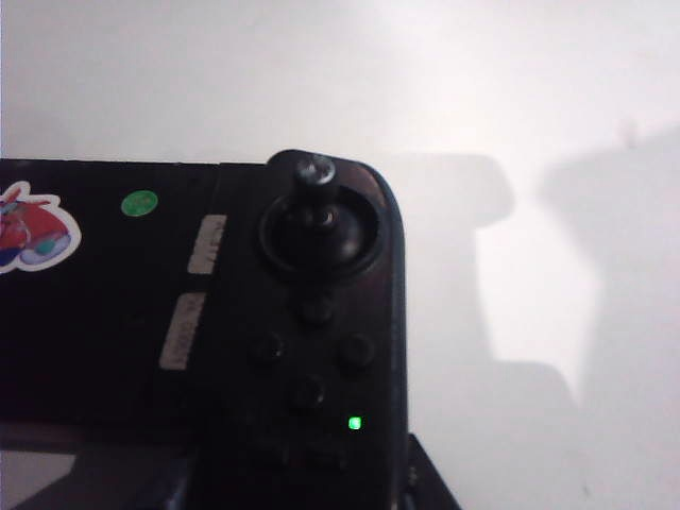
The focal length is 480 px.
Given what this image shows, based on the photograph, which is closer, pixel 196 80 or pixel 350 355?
pixel 350 355

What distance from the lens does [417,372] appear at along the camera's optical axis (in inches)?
5.32

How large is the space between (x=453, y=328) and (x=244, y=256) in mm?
68

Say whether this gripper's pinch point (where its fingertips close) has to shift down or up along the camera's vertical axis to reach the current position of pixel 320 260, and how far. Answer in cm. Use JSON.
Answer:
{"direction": "up", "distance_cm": 3.6}

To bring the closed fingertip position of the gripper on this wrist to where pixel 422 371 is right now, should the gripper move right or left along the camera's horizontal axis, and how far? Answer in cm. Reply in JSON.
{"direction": "right", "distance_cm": 3.0}

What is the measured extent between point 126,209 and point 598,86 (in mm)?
190

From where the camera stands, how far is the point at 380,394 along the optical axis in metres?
0.09

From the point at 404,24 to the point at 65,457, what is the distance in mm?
219

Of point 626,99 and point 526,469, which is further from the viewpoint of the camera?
point 626,99

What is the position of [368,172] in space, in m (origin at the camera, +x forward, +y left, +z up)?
(0.120, -0.005, 0.020)

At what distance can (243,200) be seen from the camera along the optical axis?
0.12 meters

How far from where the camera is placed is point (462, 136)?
189 mm

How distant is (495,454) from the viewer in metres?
0.12

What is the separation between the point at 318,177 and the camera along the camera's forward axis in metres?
0.10

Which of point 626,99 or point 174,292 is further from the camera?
point 626,99

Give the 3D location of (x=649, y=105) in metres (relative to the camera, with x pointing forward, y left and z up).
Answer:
(0.197, -0.123, 0.060)

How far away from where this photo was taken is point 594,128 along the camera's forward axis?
0.624 feet

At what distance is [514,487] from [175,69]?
0.21 m

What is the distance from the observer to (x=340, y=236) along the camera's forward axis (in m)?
0.10

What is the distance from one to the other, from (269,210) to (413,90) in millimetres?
120

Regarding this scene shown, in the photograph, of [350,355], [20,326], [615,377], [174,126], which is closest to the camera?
[350,355]

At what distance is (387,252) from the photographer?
10.5 cm

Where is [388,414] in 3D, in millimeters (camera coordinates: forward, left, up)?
(86, -8, -29)

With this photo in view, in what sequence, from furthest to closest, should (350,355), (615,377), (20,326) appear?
(615,377), (20,326), (350,355)

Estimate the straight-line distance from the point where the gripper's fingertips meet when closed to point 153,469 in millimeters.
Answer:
49

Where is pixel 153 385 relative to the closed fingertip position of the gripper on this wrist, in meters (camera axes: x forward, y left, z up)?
(0.006, 0.031, 0.010)
